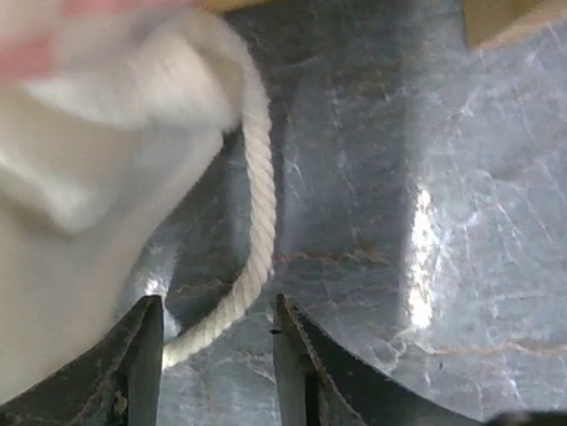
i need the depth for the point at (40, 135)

12.9cm

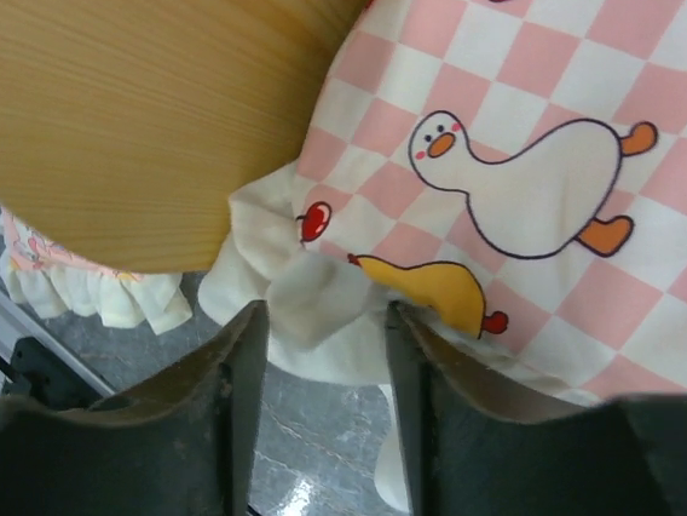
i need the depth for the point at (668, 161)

10.1cm

